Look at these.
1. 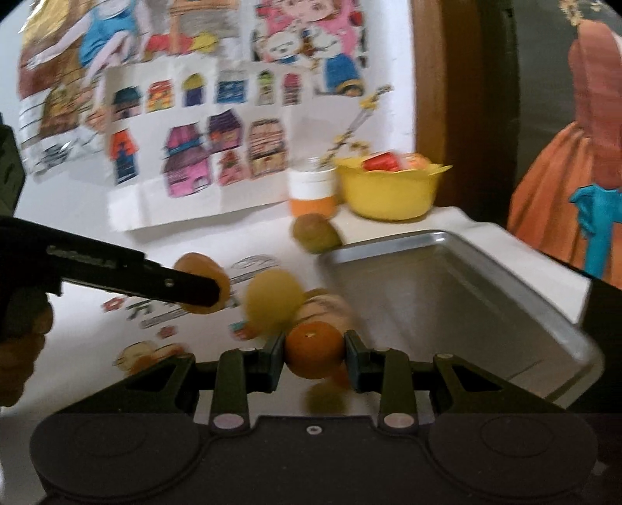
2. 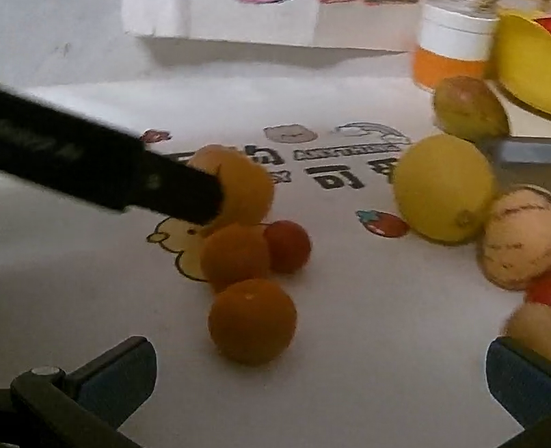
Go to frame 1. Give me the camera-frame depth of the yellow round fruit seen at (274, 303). 8.9in
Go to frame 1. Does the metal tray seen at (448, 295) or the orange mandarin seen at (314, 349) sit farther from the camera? the metal tray
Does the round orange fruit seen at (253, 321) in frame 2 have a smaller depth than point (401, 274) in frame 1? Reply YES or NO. YES
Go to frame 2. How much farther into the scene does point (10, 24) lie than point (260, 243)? 6.4in
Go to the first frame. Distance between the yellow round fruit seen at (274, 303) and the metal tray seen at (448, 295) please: 7.2in
